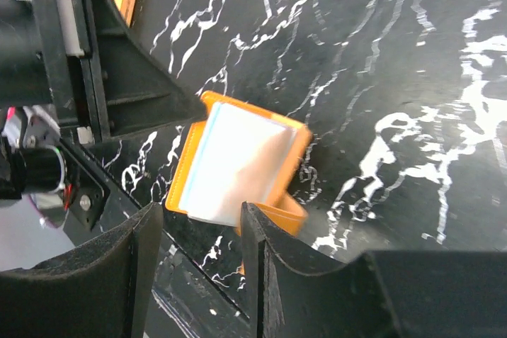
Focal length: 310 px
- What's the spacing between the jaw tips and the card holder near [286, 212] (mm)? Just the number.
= 113
